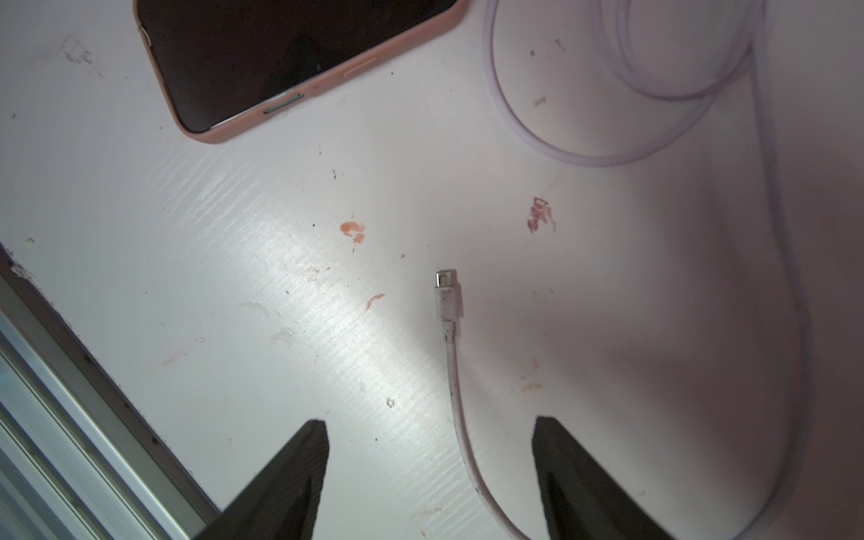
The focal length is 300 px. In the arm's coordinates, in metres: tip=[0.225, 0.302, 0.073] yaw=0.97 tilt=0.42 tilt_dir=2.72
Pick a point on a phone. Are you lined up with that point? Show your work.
Phone: at (241, 57)
Where the gripper would land: (437, 363)
Error right in the image ≈ -0.096 m
Error up in the image ≈ 0.140 m
Image right, in the arm's axes = (cos(yaw), sin(yaw)) = (cos(0.97), sin(0.97)) = (0.565, 0.825)
Image up, in the arm's axes = (-sin(yaw), cos(yaw)) = (-0.825, 0.565)
Move = error right × image right + error up × image up = -0.096 × (0.565, 0.825) + 0.140 × (-0.825, 0.565) = (-0.170, 0.000) m
Target = tip + move = (0.225, 0.302) + (-0.170, 0.000) = (0.055, 0.302) m
Length of the move = √((-0.170)² + 0.000²) = 0.170 m
Lined up (within 0.02 m)? 0.170 ≥ 0.02, so no
